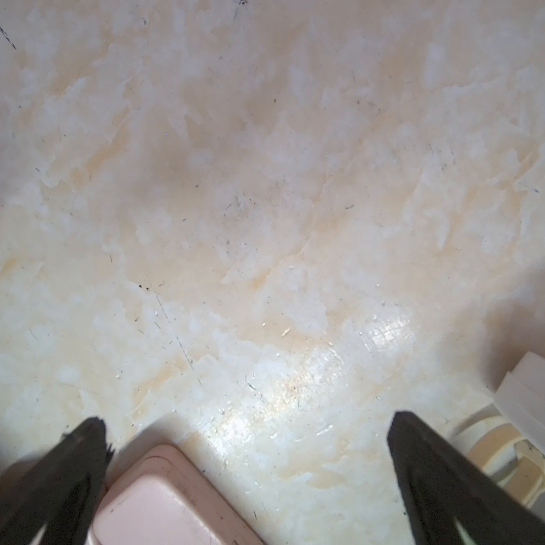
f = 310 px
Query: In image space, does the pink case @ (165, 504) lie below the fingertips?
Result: yes
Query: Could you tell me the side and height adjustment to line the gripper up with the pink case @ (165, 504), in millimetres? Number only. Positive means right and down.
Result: (-54, 133)
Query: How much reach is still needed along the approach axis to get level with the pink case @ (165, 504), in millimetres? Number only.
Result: 53
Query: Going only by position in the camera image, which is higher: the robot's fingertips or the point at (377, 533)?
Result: the robot's fingertips
